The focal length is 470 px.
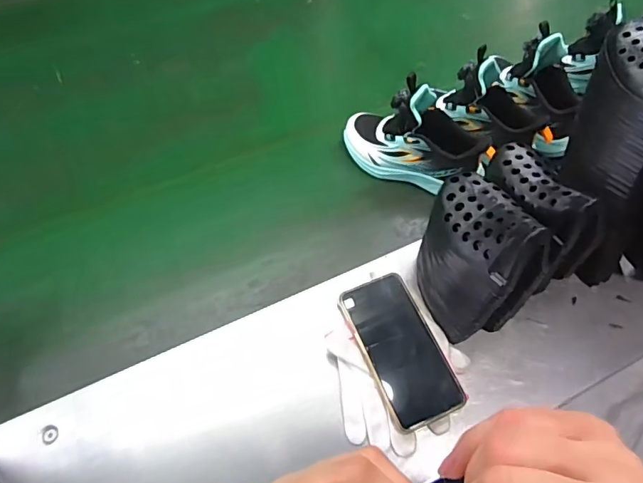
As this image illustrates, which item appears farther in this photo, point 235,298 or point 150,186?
point 150,186

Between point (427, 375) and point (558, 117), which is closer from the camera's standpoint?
point (427, 375)

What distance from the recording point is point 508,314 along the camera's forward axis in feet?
1.559

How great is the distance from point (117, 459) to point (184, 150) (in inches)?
15.52

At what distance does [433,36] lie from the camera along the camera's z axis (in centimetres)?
80.5

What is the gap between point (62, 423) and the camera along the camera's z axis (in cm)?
48.9

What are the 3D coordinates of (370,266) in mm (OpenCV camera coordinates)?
(60, 30, 554)

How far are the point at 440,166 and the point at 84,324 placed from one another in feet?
1.508

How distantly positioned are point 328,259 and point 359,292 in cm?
9.1

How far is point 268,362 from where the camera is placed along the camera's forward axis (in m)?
0.512

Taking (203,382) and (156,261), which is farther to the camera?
(156,261)

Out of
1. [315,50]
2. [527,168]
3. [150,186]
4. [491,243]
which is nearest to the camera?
[491,243]

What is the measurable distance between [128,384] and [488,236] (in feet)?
1.296

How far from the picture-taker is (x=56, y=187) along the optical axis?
0.663 meters

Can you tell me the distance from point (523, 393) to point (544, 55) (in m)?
0.439

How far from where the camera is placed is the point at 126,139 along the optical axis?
2.250ft

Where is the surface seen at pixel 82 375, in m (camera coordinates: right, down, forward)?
(-0.255, 0.144, 0.537)

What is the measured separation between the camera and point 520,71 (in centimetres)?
64.5

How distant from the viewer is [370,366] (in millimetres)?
483

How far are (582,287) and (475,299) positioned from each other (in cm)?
19.6

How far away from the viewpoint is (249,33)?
796 millimetres

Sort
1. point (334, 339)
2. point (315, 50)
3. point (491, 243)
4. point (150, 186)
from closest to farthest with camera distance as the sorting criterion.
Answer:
point (491, 243)
point (334, 339)
point (150, 186)
point (315, 50)

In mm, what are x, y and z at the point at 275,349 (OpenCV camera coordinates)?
(-47, 116, 518)
